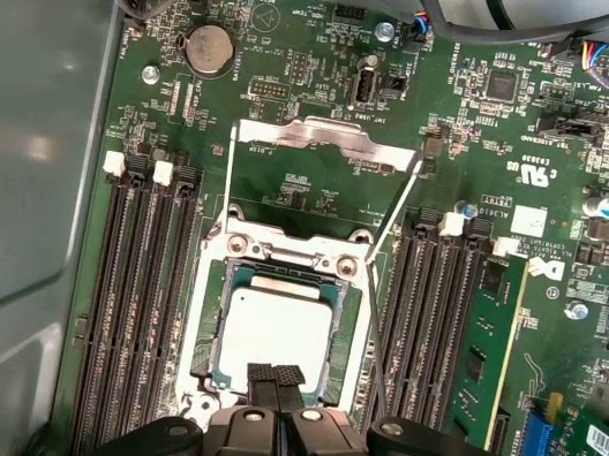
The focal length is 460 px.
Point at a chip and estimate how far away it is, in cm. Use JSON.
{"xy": [502, 83], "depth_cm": 18.8}
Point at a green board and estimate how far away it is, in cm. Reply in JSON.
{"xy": [294, 68], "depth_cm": 19.3}
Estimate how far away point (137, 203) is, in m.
0.194
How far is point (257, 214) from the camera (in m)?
0.196
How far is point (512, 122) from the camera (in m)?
0.188
